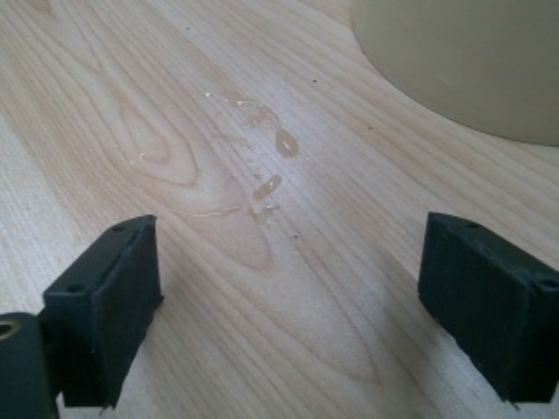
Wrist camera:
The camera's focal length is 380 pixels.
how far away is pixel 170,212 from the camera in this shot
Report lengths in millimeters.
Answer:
115
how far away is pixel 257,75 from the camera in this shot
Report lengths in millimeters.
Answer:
147
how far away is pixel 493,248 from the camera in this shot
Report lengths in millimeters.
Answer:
71
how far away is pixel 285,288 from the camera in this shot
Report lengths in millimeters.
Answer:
105
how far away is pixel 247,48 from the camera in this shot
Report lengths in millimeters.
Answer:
154
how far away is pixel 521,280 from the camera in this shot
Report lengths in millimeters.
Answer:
62
